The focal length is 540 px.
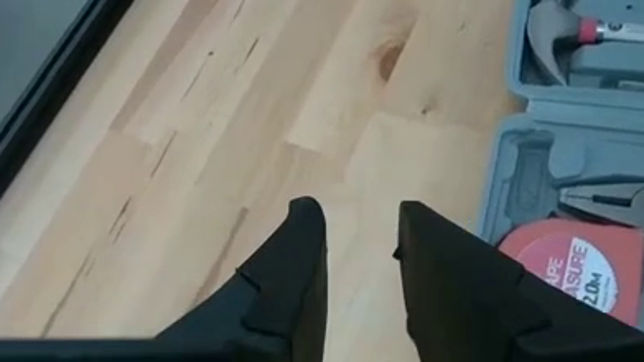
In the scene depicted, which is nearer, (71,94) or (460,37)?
(460,37)

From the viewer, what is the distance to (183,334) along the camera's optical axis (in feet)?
0.195

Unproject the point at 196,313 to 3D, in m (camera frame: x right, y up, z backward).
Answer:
(-0.015, -0.016, -0.065)

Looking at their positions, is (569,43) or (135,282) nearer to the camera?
(569,43)

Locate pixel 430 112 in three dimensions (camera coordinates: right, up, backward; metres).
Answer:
(0.062, 0.039, -0.302)

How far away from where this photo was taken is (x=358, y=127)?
12.31 inches

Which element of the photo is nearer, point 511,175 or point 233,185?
point 511,175

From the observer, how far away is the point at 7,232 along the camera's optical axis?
36.2 cm

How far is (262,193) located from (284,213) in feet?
0.063

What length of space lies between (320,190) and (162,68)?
6.30 inches

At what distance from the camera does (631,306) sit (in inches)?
8.33

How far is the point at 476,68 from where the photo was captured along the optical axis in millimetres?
304

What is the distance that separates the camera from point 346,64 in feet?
1.089

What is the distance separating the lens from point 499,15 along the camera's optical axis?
1.027 ft

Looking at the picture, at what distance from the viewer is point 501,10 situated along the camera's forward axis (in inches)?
12.37

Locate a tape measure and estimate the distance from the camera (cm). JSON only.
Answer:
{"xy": [578, 273], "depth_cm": 21.8}

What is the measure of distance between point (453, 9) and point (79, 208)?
10.74 inches

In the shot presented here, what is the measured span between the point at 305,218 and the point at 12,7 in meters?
2.092
